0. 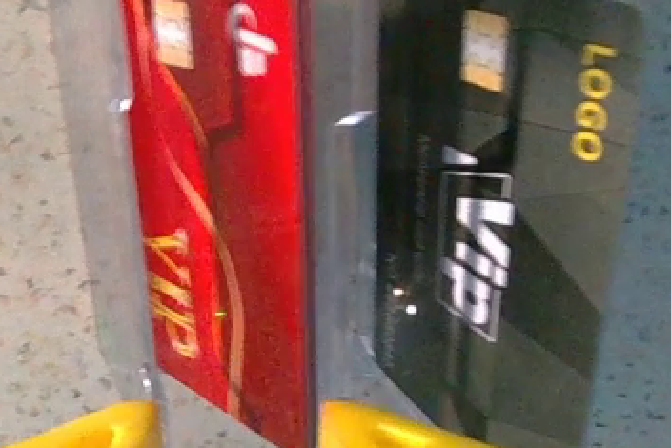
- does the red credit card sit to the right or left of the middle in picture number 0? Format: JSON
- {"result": "left"}
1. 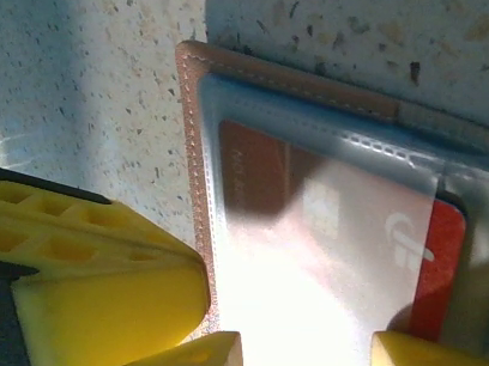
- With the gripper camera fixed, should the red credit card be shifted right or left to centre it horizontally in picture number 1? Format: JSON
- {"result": "left"}
